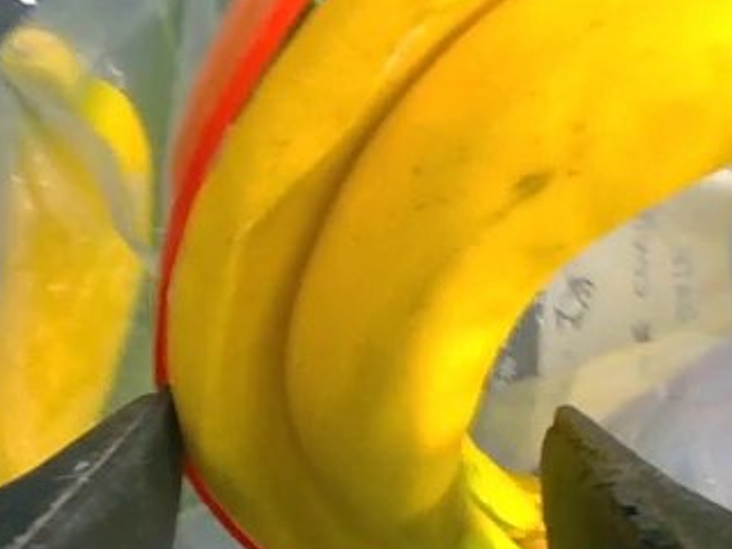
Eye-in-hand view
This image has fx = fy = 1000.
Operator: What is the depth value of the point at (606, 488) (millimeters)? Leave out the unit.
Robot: 104
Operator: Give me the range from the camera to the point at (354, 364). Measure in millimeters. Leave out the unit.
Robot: 117
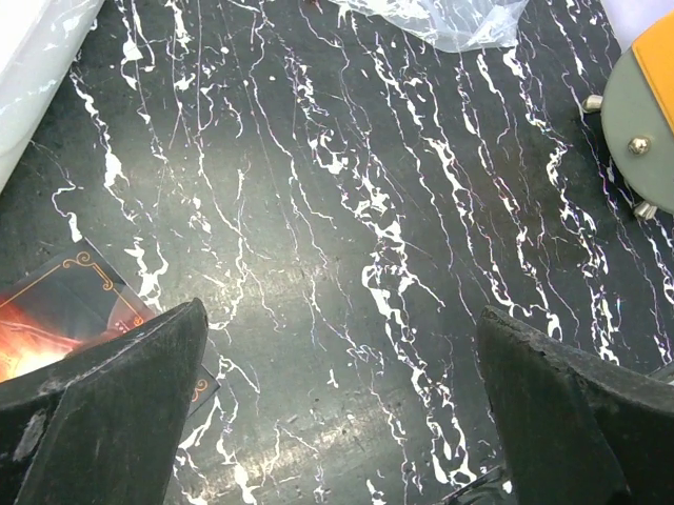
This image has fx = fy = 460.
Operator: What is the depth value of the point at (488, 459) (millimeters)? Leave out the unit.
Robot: 416
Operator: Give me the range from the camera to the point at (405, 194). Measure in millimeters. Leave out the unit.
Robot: 457
